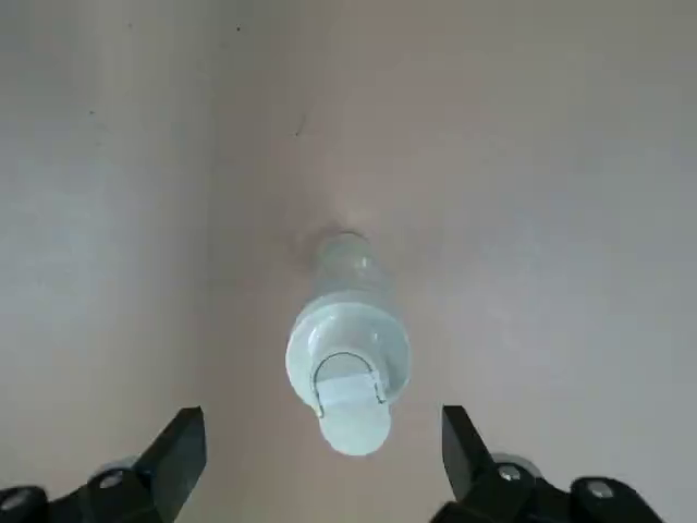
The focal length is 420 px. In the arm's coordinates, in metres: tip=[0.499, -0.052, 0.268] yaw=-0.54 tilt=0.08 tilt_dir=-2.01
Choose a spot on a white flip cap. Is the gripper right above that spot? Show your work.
White flip cap: pixel (349, 373)
Going straight down, the gripper lands at: (328, 394)
Gap right in the image ≈ 0.008 m
Gap up in the image ≈ 0.007 m
Image right, in the arm's axes = (cos(yaw), sin(yaw)) = (cos(-0.54), sin(-0.54)) = (0.858, -0.514)
Image up, in the arm's axes = (-sin(yaw), cos(yaw)) = (0.514, 0.858)
Move = gap right × image right + gap up × image up = 0.008 × (0.858, -0.514) + 0.007 × (0.514, 0.858) = (0.010, 0.002) m
Goal = tip + move = (0.499, -0.052) + (0.010, 0.002) = (0.509, -0.050) m
Distance to move = √(0.010² + 0.002²) = 0.010 m
Lined up (within 0.02 m)? 0.010 < 0.02, so yes
